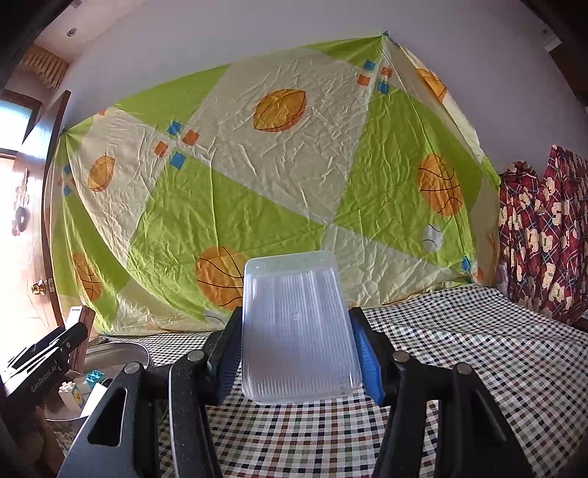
Which object has the greater depth, the spot at (377,362) or the spot at (332,189)?
The spot at (332,189).
How far away does the spot at (401,259) sit from the point where this was shot? Answer in inches.
18.9 in.
I'm wondering how far the spot at (235,213) is from the spot at (275,354). Answer in inches.
16.7 in.
I need to know which is nearer the camera, the spot at (275,354) or the spot at (147,202).
The spot at (275,354).
What's the as-the-crow-flies distance from the spot at (401,259) to the spot at (147,202)? Answer in inches.
25.0 in.
What distance separates the spot at (235,213) from the camera? Answer in inches.
18.8 in.
